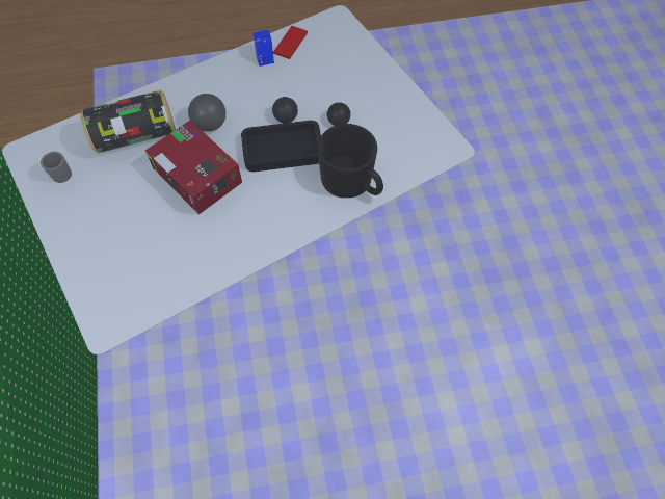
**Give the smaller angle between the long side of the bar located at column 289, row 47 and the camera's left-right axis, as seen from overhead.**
approx. 65 deg

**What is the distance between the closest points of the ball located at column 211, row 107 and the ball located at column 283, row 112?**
approx. 7.0 centimeters

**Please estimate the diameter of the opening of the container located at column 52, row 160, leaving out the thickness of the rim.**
approx. 2.7 centimeters

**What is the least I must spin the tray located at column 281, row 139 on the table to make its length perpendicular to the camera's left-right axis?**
approx. 80 deg

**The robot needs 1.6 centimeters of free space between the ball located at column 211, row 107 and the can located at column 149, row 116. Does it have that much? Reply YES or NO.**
YES

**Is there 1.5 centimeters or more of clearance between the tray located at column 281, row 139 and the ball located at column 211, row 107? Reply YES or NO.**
YES

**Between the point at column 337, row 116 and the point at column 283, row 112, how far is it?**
approx. 8.2 centimeters

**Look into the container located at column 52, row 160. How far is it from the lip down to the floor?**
approx. 3.2 centimeters

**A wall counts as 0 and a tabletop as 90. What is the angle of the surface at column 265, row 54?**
approx. 0 deg

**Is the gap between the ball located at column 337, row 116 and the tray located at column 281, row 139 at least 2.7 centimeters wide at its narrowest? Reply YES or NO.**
NO

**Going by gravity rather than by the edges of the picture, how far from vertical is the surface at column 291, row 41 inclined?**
approx. 90 deg

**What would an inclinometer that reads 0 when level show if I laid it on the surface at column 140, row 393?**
approx. 0 deg

